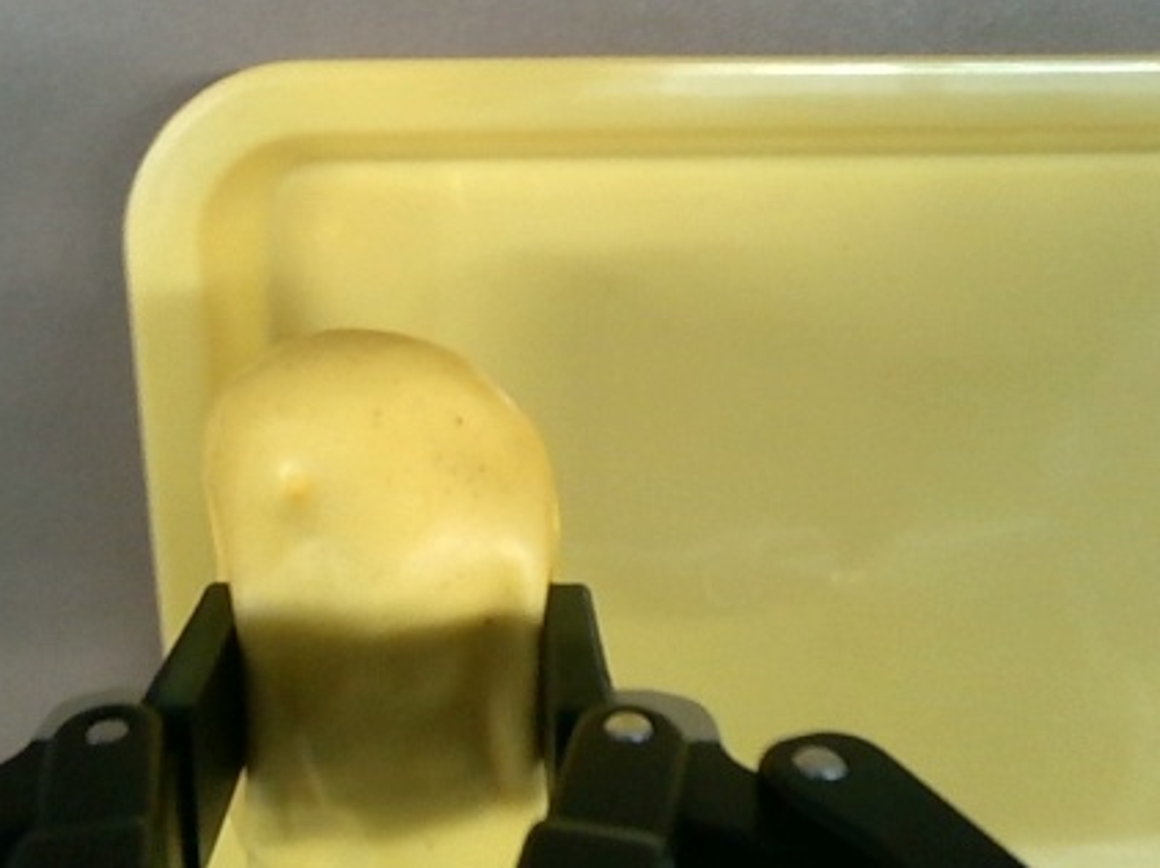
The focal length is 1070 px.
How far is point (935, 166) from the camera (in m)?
0.24
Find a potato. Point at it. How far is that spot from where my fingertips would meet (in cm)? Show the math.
Where the fingertips would meet: at (397, 688), depth ≈ 16.4 cm
Potato: at (377, 578), depth ≈ 13.6 cm
Ahead = object depth - fingertip depth = 13.6 - 16.4 = -2.8 cm
Right of the fingertips ≈ -0.1 cm
Down from the fingertips ≈ -2.5 cm
Total distance = sqrt(ahead^2 + right^2 + down^2) = sqrt((-2.8)^2 + (-0.1)^2 + (-2.5)^2) = 3.8 cm
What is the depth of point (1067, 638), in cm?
27.9
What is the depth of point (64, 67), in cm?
23.2
